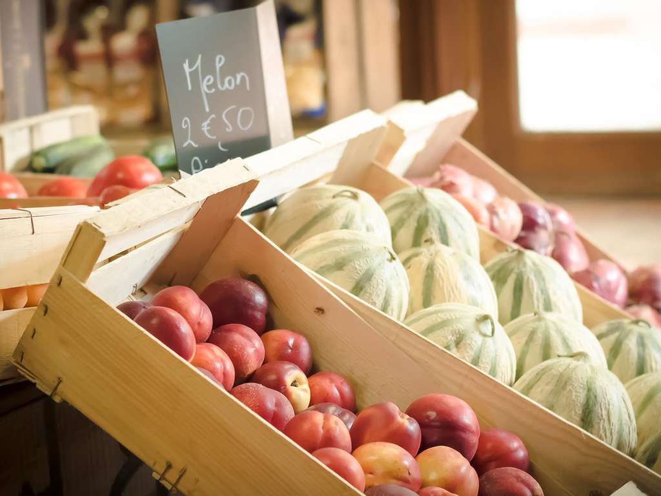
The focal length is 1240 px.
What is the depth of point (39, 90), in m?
1.917
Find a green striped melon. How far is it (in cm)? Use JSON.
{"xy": [326, 215], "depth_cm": 132.2}
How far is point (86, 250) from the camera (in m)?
1.046
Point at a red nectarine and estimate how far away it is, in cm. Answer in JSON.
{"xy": [446, 422], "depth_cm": 111.8}
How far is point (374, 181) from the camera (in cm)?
150.5
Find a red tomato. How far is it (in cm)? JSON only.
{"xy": [126, 174], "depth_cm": 150.6}
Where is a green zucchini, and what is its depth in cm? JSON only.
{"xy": [62, 152], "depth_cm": 181.8}
